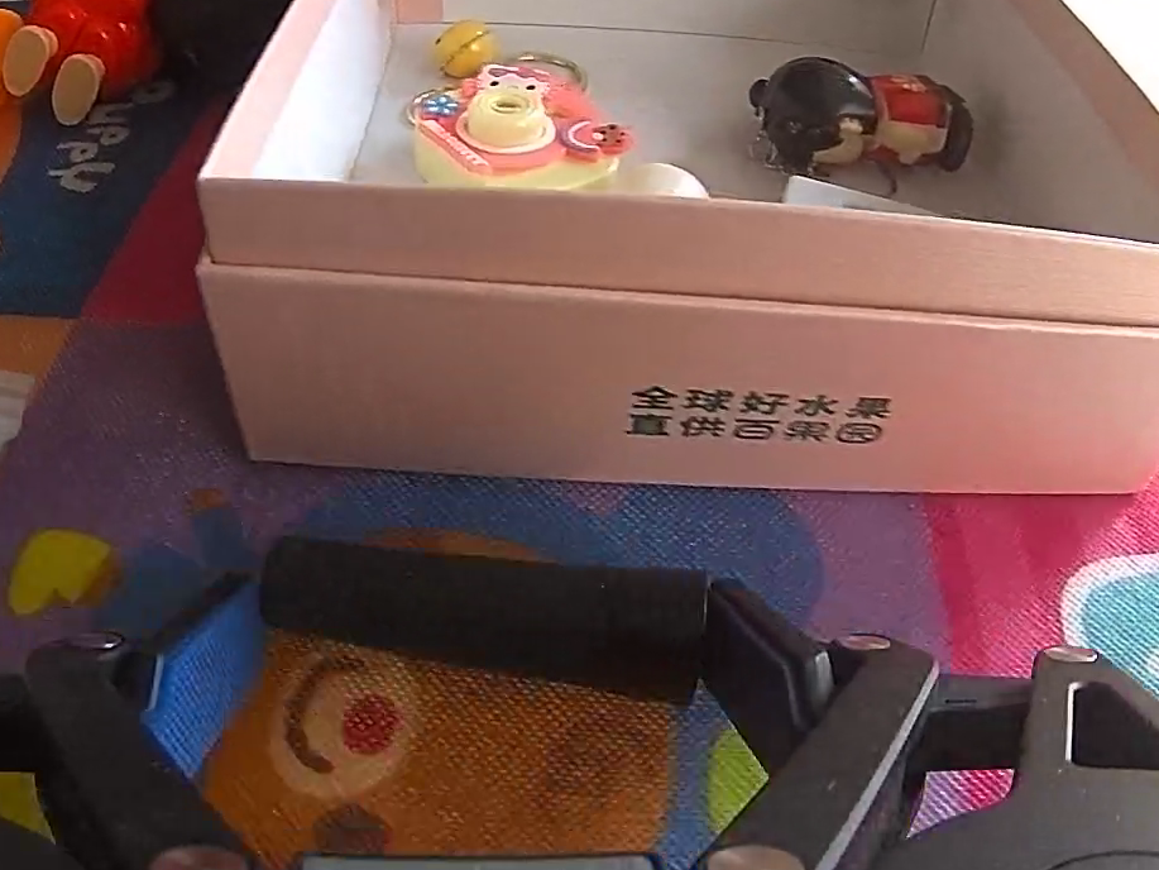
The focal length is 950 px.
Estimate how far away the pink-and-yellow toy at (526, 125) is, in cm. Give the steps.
Actual size ≈ 5.3 cm
Edge pixels: (412, 125), (623, 125)
Size in pixels = 623 - 412 = 211 px
Depth = focal length × actual size / size in pixels = 950 × 5.3 / 211 = 23.9 cm
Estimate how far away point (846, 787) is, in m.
0.065
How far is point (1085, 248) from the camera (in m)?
0.131
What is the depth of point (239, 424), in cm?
19.5
